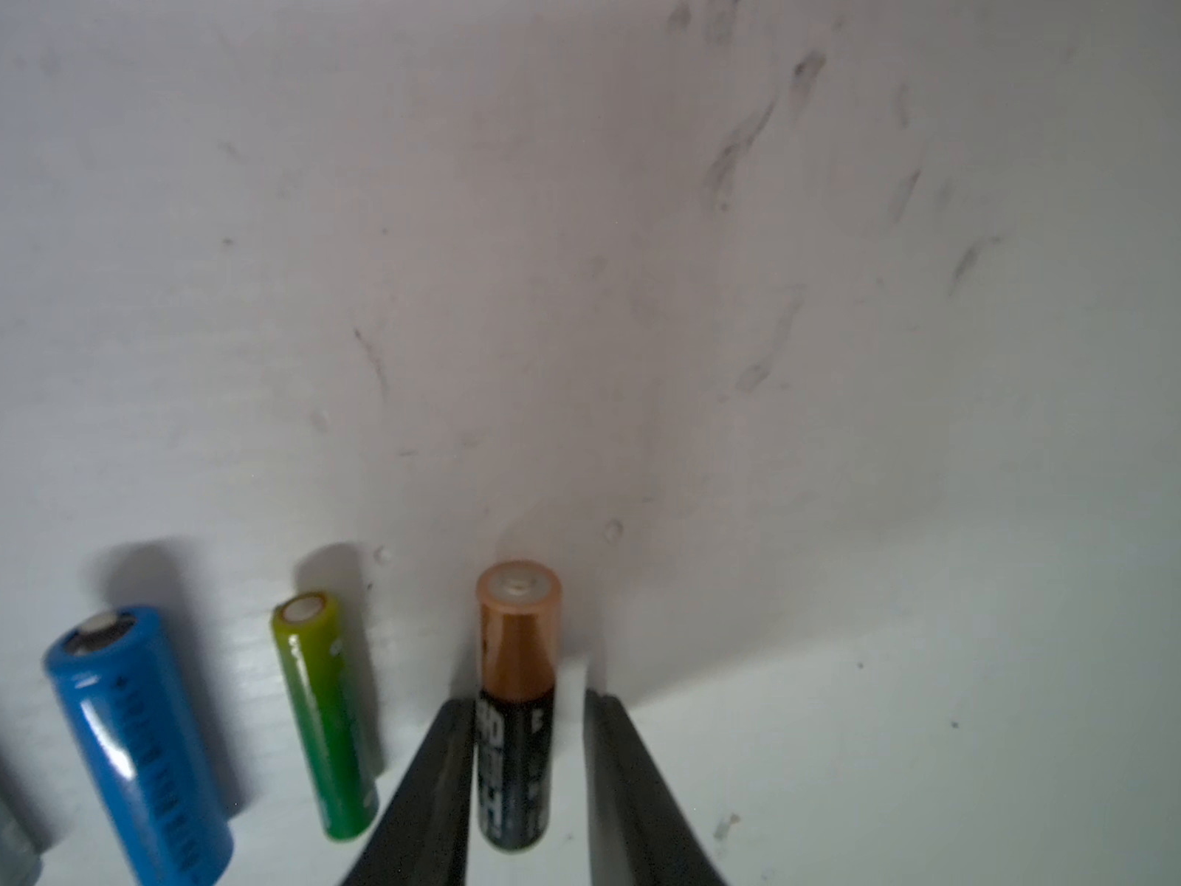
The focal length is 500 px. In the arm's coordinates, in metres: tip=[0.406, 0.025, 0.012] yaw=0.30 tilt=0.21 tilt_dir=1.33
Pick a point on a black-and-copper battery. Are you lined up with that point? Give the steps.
Black-and-copper battery: pixel (517, 651)
Spot straight below the gripper: (526, 723)
Gap right in the picture ≈ -0.003 m
Gap up in the picture ≈ 0.026 m
Picture right, in the arm's axes = (cos(yaw), sin(yaw)) = (cos(0.30), sin(0.30)) = (0.955, 0.296)
Picture up, in the arm's axes = (-sin(yaw), cos(yaw)) = (-0.296, 0.955)
Move = gap right * picture right + gap up * picture up = -0.003 * (0.955, 0.296) + 0.026 * (-0.296, 0.955) = (-0.011, 0.024) m
Goal = tip + move = (0.406, 0.025) + (-0.011, 0.024) = (0.395, 0.049) m
Distance to move = sqrt((-0.011)^2 + 0.024^2) = 0.026 m
Lined up (within 0.02 m)? 0.026 >= 0.02, so no
